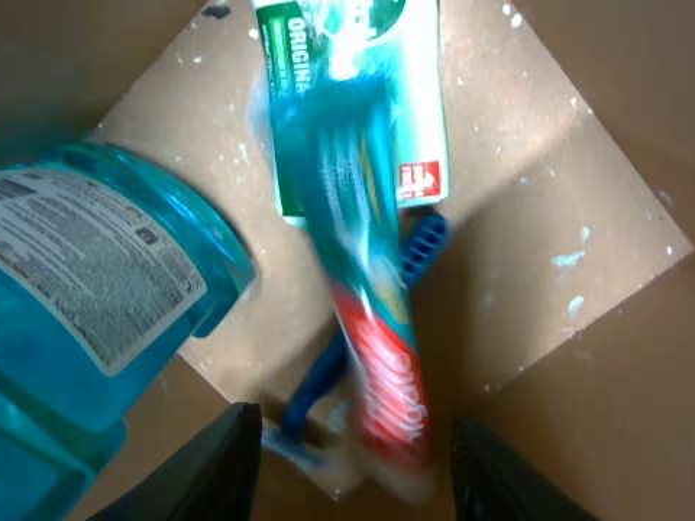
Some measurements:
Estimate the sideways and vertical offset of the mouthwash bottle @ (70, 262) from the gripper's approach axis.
In the gripper frame, pointing the fingers straight at the mouthwash bottle @ (70, 262) calls for a shift of 58 mm to the left and 29 mm up.

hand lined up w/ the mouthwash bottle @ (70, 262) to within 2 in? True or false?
False.

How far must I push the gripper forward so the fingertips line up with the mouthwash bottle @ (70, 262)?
For the fingertips to be even with the mouthwash bottle @ (70, 262), the arm must advance 17 mm.

